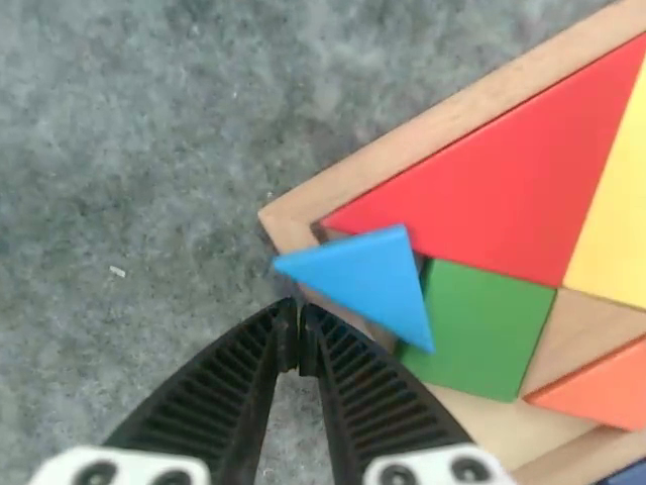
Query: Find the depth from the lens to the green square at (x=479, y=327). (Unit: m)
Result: 0.126 meters
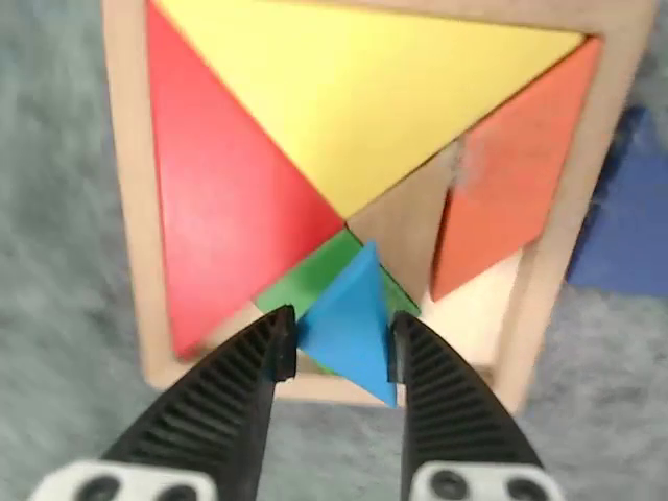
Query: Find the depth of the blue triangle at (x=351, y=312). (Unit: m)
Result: 0.119 meters
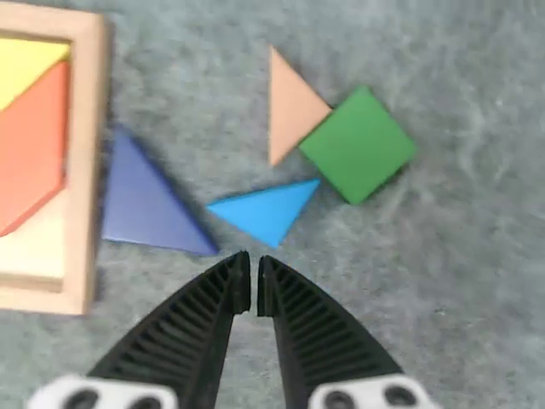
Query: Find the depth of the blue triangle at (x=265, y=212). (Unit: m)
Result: 0.161 meters
